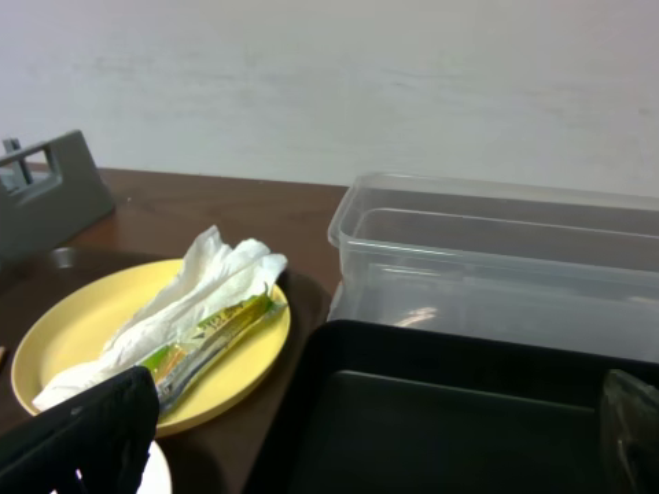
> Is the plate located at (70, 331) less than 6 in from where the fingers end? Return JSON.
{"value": false}
